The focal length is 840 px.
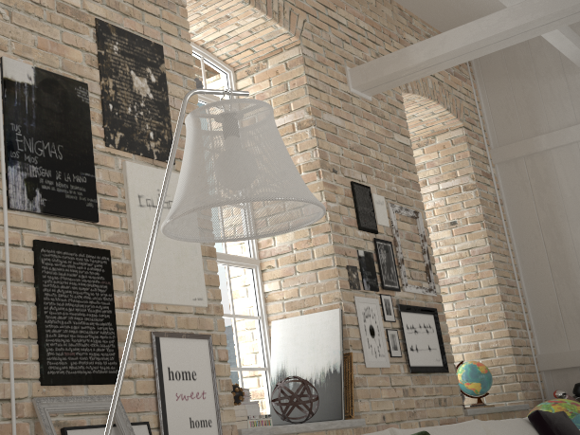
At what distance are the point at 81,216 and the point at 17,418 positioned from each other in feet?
3.51

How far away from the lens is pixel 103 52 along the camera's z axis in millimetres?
4635

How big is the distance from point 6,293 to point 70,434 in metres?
0.71

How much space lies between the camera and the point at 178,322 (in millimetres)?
4651

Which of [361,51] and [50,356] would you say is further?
[361,51]

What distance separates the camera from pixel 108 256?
426cm

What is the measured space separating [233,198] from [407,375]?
4.96 metres

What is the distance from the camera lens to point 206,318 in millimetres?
4864

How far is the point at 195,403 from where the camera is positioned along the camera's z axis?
460 centimetres

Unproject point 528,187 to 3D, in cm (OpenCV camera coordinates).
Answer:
(250, -34, 968)

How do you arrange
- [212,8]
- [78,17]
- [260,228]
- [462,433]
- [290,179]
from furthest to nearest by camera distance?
1. [212,8]
2. [78,17]
3. [462,433]
4. [260,228]
5. [290,179]

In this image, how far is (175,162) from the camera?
4.97 meters

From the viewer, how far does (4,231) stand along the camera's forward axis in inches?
147

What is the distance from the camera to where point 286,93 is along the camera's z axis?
265 inches

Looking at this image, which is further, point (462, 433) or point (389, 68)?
point (389, 68)

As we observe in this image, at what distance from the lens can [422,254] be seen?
7.63m

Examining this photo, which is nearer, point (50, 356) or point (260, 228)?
point (260, 228)

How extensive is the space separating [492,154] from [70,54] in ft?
21.0

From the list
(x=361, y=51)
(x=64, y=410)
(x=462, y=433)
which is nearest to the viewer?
(x=64, y=410)

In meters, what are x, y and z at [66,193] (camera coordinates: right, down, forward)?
(-1.11, -0.12, 4.11)

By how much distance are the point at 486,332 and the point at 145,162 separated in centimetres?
526

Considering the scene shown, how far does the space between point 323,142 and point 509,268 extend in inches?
141

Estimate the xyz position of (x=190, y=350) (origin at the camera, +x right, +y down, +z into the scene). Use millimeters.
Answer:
(-545, 732, 4674)
